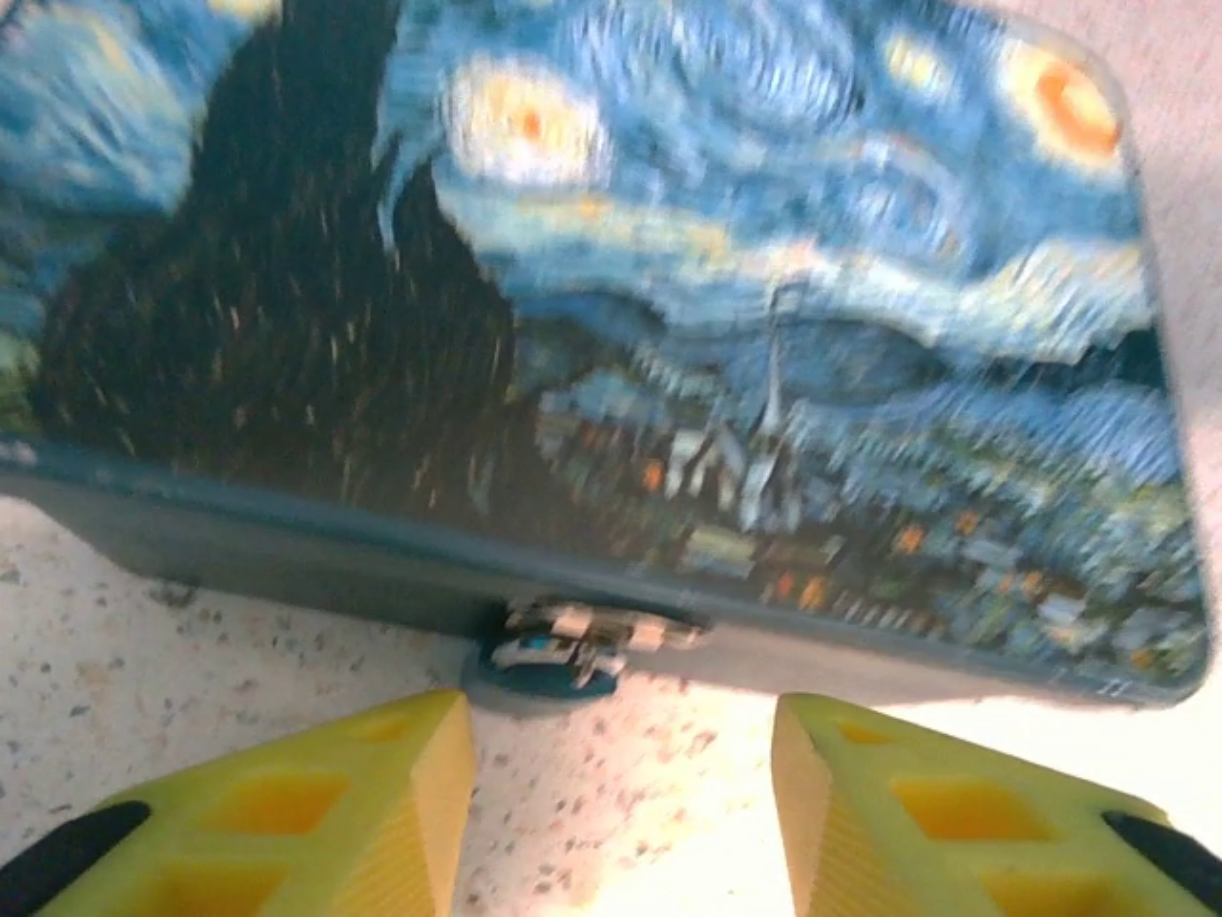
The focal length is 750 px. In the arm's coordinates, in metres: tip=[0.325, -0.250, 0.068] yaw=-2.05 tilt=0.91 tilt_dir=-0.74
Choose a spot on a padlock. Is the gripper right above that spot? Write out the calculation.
Padlock: pixel (564, 646)
Spot straight below the gripper: (526, 743)
Error right in the image ≈ -0.006 m, ignoring height (the point only appears right of the landing spot because of the viewpoint)
Error up in the image ≈ 0.011 m
Image right, in the arm's axes = (cos(yaw), sin(yaw)) = (cos(-2.05), sin(-2.05)) = (-0.461, -0.887)
Image up, in the arm's axes = (-sin(yaw), cos(yaw)) = (0.887, -0.461)
Move = error right * image right + error up * image up = -0.006 * (-0.461, -0.887) + 0.011 * (0.887, -0.461) = (0.013, 0.000) m
New position = tip + move = (0.325, -0.250) + (0.013, 0.000) = (0.338, -0.250) m
Distance to move = sqrt(0.013^2 + 0.000^2) = 0.013 m
Lined up (within 0.02 m)? 0.013 < 0.02, so yes
